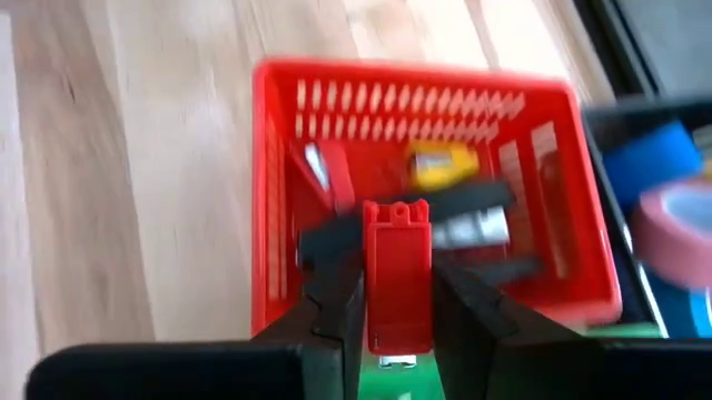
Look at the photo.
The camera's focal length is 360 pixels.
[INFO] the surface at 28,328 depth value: 6 inches.
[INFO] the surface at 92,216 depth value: 7 inches.
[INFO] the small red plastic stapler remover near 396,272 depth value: 4 inches.
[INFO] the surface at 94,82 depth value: 8 inches.
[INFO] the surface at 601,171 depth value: 7 inches.
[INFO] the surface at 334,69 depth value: 6 inches.
